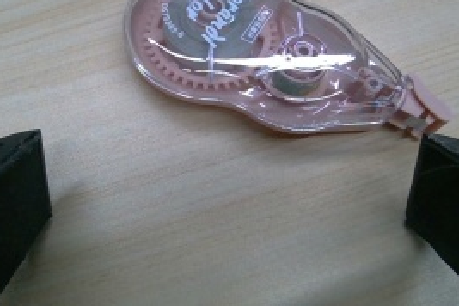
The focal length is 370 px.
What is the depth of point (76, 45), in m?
0.12
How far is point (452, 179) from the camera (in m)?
0.07
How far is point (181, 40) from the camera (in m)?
0.11
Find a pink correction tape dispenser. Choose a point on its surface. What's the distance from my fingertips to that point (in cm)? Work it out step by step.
Where the fingertips would meet: pixel (226, 152), depth: about 11.4 cm
Pink correction tape dispenser: pixel (251, 52), depth: about 10.5 cm
Ahead = object depth - fingertip depth = 10.5 - 11.4 = -0.9 cm
Right of the fingertips: about 0.6 cm
Down from the fingertips: about -2.8 cm
Distance = sqrt(ahead^2 + right^2 + down^2) = sqrt((-0.9)^2 + 0.6^2 + (-2.8)^2) = 3.0 cm
